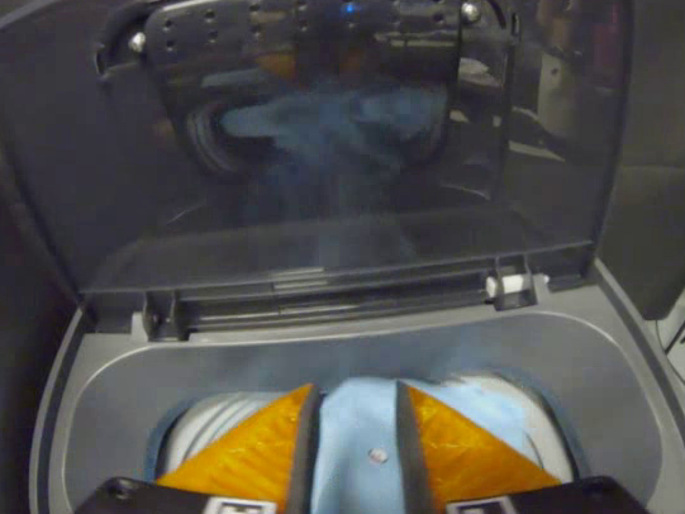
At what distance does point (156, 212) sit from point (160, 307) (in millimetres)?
76

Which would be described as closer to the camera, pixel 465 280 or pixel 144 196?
pixel 144 196

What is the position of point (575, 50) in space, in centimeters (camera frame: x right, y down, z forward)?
(11.8, -12.0, 16.2)

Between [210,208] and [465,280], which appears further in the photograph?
[465,280]

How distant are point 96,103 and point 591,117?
26.7 cm

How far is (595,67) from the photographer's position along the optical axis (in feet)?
0.550

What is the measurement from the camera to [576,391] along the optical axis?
8.14 inches

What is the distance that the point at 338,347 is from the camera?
0.741 feet

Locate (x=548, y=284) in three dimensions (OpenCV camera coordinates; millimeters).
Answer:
(134, 22, 246)

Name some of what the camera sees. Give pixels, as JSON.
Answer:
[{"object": "lid", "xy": [310, 127]}, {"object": "light-blue shirt", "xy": [360, 494]}]

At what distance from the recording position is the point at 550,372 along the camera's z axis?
0.223 meters

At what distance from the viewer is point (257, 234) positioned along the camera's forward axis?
241 mm

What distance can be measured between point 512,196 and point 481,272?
6.2cm

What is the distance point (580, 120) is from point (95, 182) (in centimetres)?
27.7

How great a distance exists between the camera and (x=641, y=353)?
0.201 meters

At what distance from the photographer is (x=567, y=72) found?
172 millimetres

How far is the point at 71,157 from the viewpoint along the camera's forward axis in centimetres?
19.1

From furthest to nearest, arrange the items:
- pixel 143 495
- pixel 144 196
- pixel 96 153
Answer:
pixel 144 196 > pixel 96 153 > pixel 143 495
